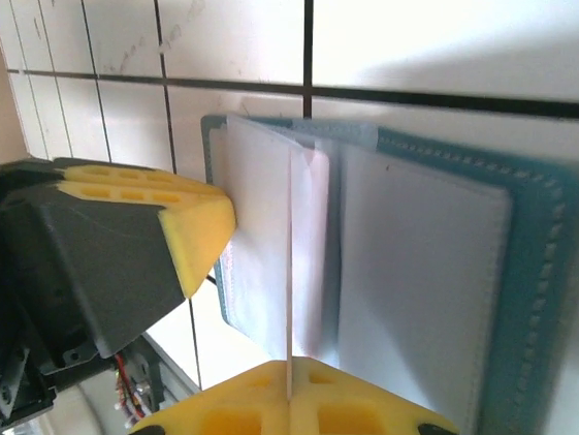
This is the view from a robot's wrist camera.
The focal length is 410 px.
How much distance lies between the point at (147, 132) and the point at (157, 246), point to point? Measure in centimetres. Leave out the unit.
12.1
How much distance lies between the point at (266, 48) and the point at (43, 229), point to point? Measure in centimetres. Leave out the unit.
9.3
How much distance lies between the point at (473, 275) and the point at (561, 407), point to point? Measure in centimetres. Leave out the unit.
3.7
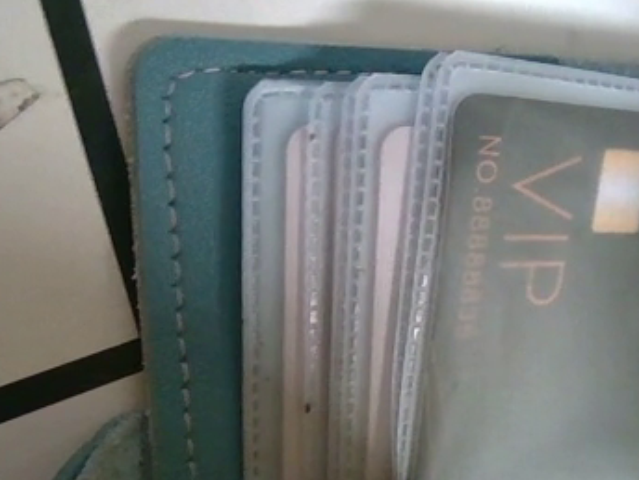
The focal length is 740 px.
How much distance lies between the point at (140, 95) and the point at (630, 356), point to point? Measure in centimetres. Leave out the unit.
7.6
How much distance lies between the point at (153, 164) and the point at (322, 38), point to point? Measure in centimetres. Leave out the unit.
2.6
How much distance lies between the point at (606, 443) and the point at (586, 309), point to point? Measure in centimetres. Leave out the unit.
2.2
